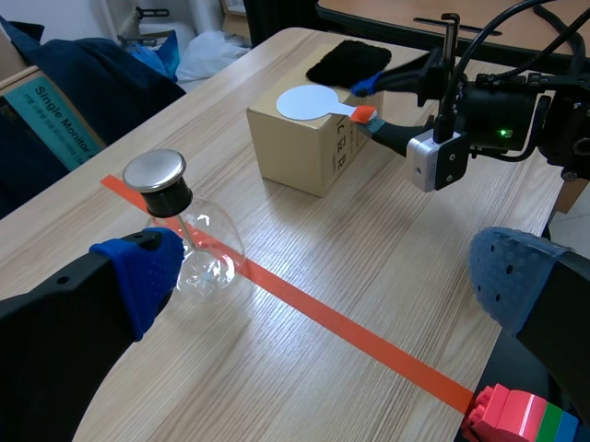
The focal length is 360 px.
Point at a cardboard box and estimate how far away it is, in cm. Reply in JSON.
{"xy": [33, 103], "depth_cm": 54.3}
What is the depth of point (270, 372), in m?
0.33
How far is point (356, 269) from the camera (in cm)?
38.5
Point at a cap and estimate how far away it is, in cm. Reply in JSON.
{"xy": [154, 172], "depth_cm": 28.0}
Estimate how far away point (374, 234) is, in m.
0.41
